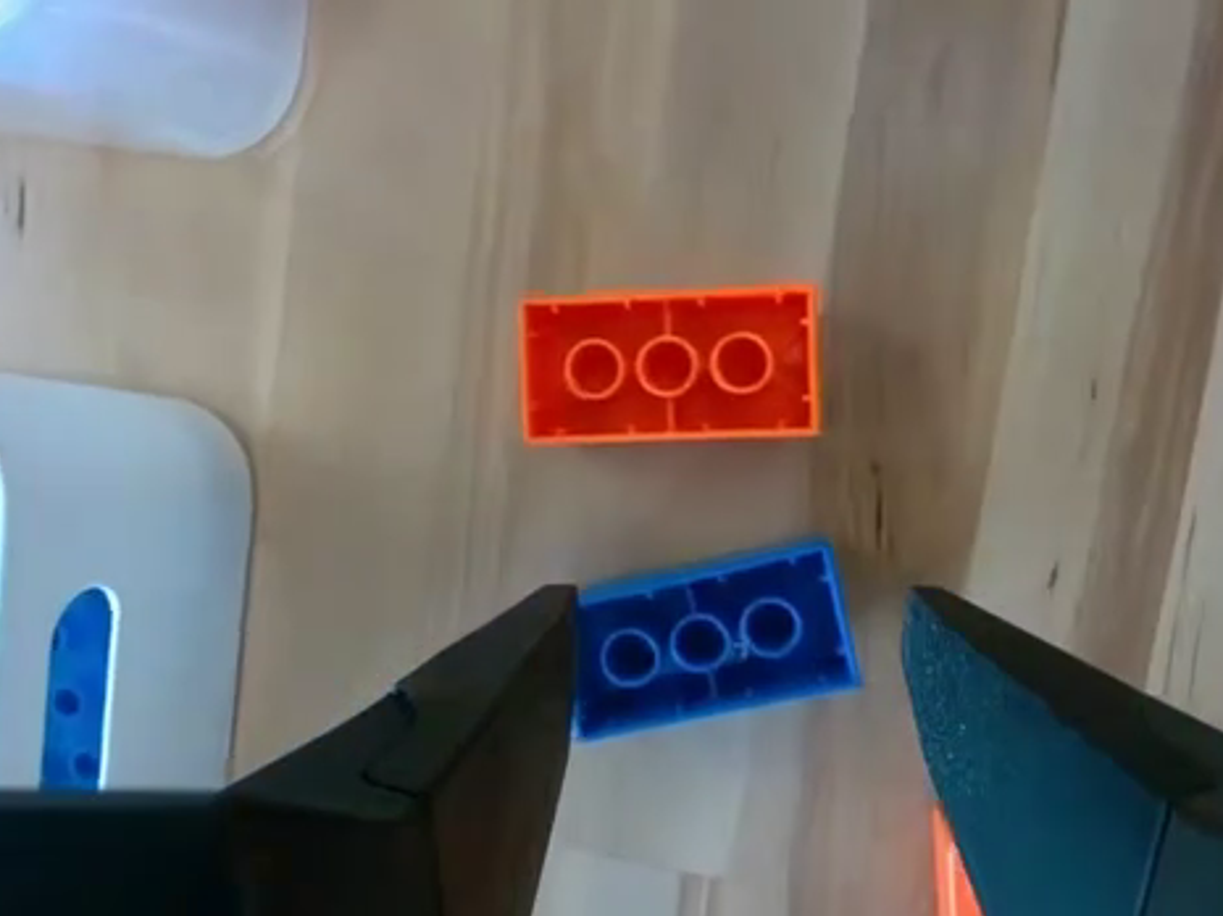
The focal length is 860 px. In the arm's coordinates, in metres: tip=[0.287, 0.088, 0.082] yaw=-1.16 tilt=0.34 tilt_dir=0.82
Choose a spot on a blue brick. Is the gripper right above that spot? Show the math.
Blue brick: pixel (711, 640)
Spot straight below the gripper: (773, 557)
Error right in the image ≈ -0.014 m
Error up in the image ≈ -0.019 m
Image right, in the arm's axes = (cos(yaw), sin(yaw)) = (cos(-1.16), sin(-1.16)) = (0.399, -0.917)
Image up, in the arm's axes = (-sin(yaw), cos(yaw)) = (0.917, 0.399)
Move = error right × image right + error up × image up = -0.014 × (0.399, -0.917) + (-0.019) × (0.917, 0.399) = (-0.023, 0.005) m
New position = tip + move = (0.287, 0.088) + (-0.023, 0.005) = (0.264, 0.093) m
Length of the move = √((-0.023)² + 0.005²) = 0.024 m
Lined up (within 0.02 m)? 0.024 ≥ 0.02, so no
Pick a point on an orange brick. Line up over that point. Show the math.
Orange brick: pixel (669, 367)
Spot straight below the gripper: (773, 557)
Error right in the image ≈ -0.022 m
Error up in the image ≈ 0.041 m
Image right, in the arm's axes = (cos(yaw), sin(yaw)) = (cos(-1.16), sin(-1.16)) = (0.399, -0.917)
Image up, in the arm's axes = (-sin(yaw), cos(yaw)) = (0.917, 0.399)
Move = error right × image right + error up × image up = -0.022 × (0.399, -0.917) + 0.041 × (0.917, 0.399) = (0.029, 0.037) m
New position = tip + move = (0.287, 0.088) + (0.029, 0.037) = (0.316, 0.125) m
Length of the move = √(0.029² + 0.037²) = 0.047 m
Already lined up (within 0.02 m)? 0.047 ≥ 0.02, so no
